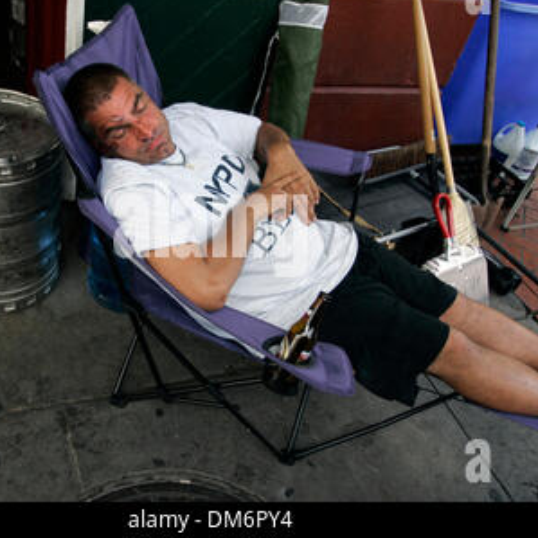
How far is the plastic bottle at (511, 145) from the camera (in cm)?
406.6
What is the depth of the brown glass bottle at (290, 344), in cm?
158.3
